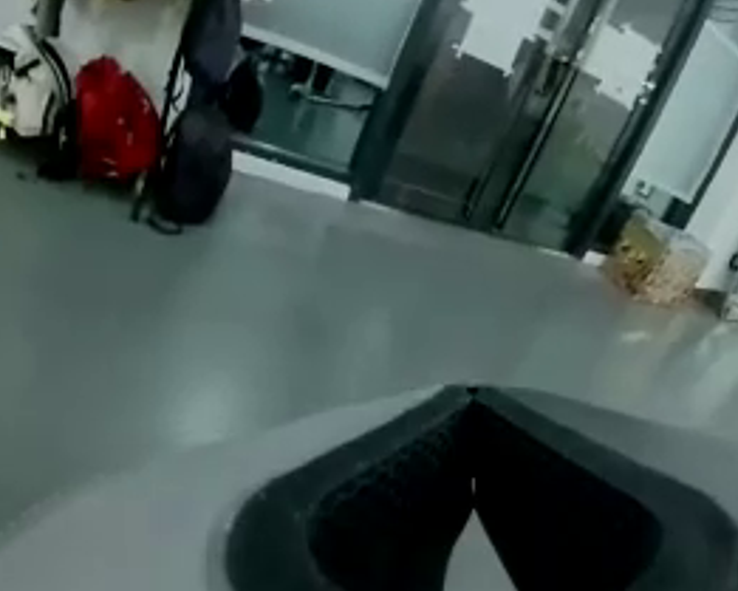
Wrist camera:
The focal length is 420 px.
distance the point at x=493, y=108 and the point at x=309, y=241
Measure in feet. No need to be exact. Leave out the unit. 4
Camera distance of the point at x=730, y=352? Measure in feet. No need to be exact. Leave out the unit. 8
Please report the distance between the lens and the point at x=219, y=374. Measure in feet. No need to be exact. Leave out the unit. 4
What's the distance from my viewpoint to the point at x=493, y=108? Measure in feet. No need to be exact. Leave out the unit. 7
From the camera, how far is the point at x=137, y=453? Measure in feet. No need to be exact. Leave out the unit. 3
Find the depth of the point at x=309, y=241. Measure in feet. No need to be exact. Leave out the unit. 6
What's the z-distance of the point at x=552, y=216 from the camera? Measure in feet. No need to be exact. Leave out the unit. 9
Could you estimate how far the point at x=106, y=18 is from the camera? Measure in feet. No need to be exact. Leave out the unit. 5
